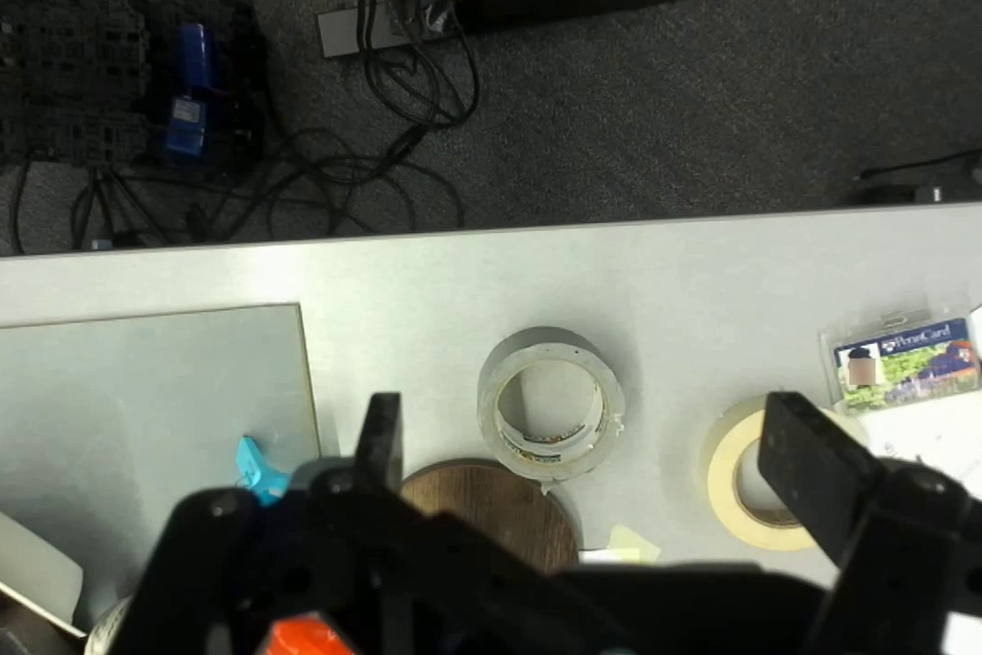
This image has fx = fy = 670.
### Is the plastic card at (906,358)'s width bigger than 0.1 metres? True or false?
false

### the depth at the table at (402,355)? A rough figure will do.
0.52 metres from the camera.

